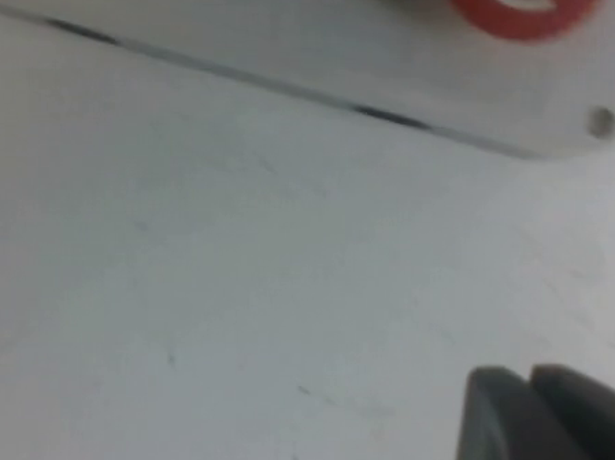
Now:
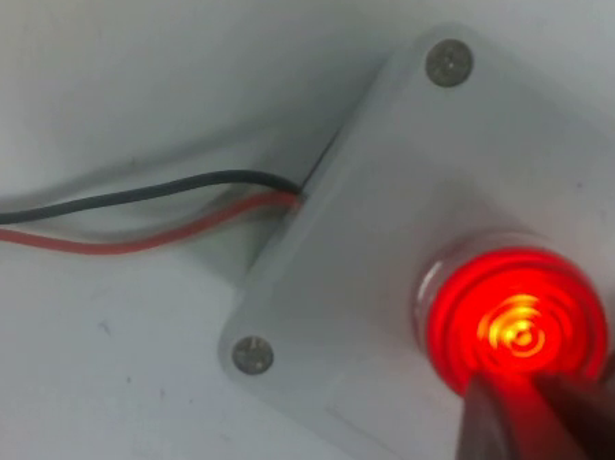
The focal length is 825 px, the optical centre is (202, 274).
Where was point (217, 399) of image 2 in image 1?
out of view
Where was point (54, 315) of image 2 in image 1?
out of view
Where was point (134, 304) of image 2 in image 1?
out of view
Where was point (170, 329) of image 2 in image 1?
out of view
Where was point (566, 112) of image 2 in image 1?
out of view
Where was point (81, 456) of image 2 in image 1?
out of view
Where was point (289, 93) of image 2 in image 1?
out of view
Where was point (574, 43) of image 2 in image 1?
out of view
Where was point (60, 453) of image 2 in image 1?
out of view
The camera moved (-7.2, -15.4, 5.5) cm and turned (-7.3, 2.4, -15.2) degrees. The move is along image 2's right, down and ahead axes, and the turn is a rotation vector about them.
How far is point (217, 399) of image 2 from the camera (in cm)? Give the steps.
Same point in image 1: out of view, so can't triangulate
Estimated depth: about 22.0 cm
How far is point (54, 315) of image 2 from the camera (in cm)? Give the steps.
Same point in image 1: out of view, so can't triangulate
Estimated depth: about 22.3 cm
